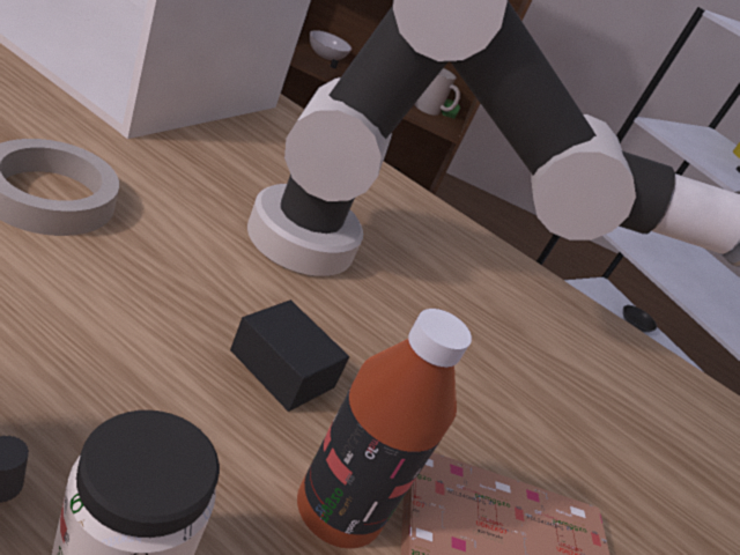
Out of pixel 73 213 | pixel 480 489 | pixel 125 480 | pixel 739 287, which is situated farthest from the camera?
pixel 739 287

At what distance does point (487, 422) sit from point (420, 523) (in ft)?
0.472

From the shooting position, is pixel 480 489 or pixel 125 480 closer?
pixel 125 480

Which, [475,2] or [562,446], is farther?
[562,446]

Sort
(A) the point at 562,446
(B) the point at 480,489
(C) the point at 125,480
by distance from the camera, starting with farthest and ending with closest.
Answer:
1. (A) the point at 562,446
2. (B) the point at 480,489
3. (C) the point at 125,480

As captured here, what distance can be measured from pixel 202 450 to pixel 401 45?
0.341m

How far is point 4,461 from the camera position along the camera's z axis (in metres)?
0.363

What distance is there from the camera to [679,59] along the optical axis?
2.588 m

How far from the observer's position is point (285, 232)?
24.16 inches

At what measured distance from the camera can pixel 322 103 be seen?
1.869 ft

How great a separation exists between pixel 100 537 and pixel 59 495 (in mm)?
107

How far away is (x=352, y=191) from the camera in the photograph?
588 mm

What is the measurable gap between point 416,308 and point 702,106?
95.02 inches

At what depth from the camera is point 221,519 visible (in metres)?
0.416

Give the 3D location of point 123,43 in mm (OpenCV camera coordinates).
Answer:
(-294, -278, 846)

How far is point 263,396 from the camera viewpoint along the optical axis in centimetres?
50.4

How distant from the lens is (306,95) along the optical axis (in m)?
2.073

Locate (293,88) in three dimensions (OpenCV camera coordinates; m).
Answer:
(-0.224, -0.550, 2.072)

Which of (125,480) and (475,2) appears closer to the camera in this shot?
(125,480)

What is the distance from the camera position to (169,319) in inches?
20.79

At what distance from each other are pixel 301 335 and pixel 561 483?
0.759ft

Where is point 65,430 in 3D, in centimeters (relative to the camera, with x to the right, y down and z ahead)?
(-18.1, 9.1, 42.3)

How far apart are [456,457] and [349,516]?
13.7 cm
